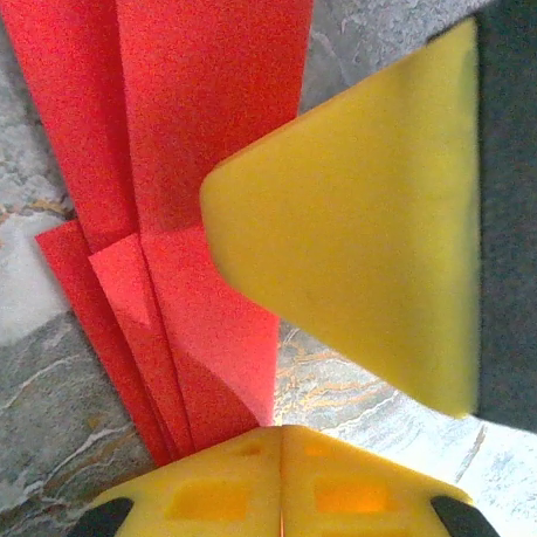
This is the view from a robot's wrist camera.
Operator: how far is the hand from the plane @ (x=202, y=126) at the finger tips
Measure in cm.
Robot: 6.4 cm.
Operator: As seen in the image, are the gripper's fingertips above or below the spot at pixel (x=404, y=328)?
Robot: Below.
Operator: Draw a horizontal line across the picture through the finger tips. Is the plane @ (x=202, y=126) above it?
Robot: Yes.
